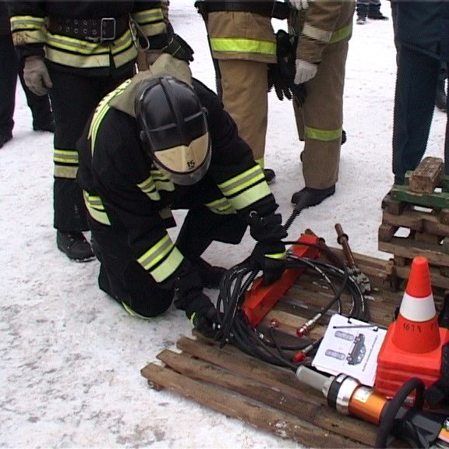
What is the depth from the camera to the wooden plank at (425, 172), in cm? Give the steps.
Opposite edges: (427, 156), (427, 193)
Physical size parallel to the image plane ≈ 16.9 cm
Size in the image = 193 - 156 = 37 px
Focal length ≈ 620 px
Distance = focal length × physical size / size in the image = 620 × 16.9 / 37 = 283.2 cm
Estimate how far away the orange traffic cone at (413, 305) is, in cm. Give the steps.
Opposite edges: (424, 257), (413, 353)
Physical size parallel to the image plane ≈ 36.3 cm
Size in the image = √((424 - 413)² + (353 - 257)²) = 97 px
Distance = focal length × physical size / size in the image = 620 × 36.3 / 97 = 232.0 cm
